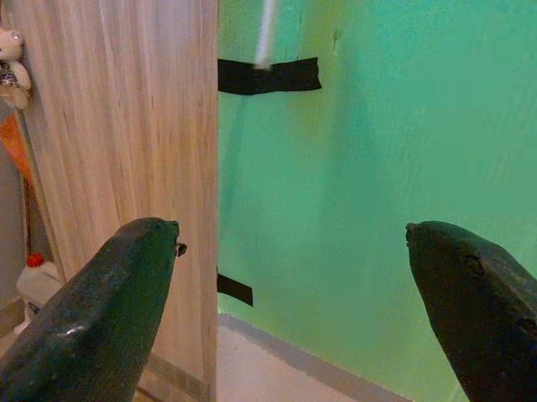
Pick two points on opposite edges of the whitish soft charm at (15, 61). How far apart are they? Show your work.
Real size ≈ 11.8 cm
Opposite edges: (15, 31), (15, 106)
Size in the image = 106 − 31 = 75 px
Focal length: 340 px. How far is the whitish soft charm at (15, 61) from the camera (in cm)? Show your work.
Depth = focal length × real size / size in the image = 340 × 11.8 / 75 = 53.5 cm
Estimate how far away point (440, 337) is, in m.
0.083
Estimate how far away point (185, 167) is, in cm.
46.5
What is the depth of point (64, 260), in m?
0.736
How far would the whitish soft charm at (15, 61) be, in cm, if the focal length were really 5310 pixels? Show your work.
Depth = focal length × real size / size in the image = 5310 × 11.8 / 75 = 835.4 cm
